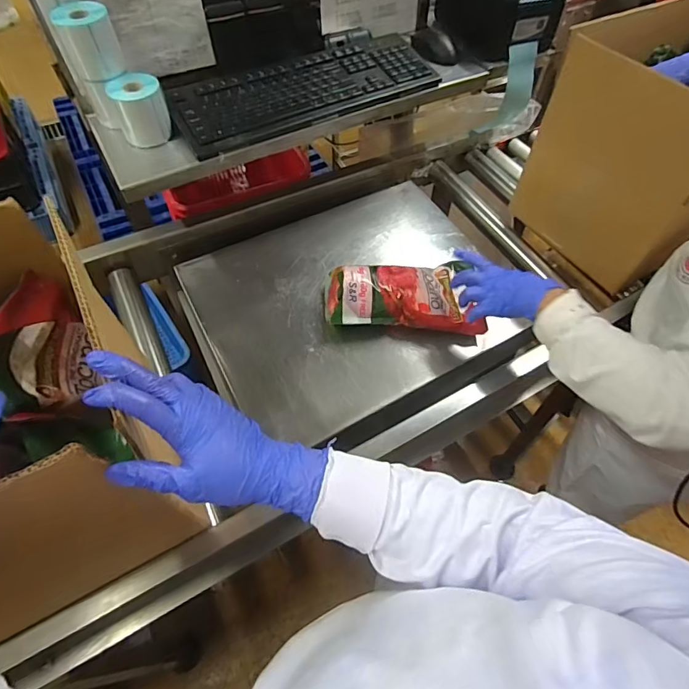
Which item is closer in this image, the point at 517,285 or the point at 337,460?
the point at 337,460

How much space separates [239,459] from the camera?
37.2 cm

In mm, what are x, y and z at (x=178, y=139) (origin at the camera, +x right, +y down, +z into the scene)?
(-252, -313, 694)

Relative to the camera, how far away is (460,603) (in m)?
0.308

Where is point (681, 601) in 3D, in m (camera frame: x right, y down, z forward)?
(0.175, 0.132, 0.243)

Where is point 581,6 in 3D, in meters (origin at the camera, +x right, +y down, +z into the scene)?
(0.891, -1.273, 1.609)

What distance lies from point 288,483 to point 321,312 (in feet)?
1.424

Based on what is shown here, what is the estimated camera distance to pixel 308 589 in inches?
53.74

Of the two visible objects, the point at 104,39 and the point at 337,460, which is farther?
the point at 104,39

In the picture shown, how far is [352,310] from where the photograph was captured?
0.714 meters

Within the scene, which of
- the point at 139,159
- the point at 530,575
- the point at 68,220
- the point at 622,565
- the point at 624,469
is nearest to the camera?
the point at 622,565

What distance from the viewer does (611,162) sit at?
696mm

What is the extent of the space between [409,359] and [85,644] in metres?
0.560

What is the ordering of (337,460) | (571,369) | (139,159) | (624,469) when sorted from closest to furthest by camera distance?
1. (337,460)
2. (571,369)
3. (139,159)
4. (624,469)

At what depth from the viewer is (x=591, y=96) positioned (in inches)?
25.74

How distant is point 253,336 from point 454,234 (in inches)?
16.85

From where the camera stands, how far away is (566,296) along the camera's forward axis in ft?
1.885

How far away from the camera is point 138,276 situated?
85.9 cm

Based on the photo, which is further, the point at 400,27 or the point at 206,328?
the point at 400,27

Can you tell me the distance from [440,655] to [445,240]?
0.724 metres

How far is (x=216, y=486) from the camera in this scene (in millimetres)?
363

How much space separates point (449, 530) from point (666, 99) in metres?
0.616

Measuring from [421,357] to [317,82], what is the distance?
0.480 m
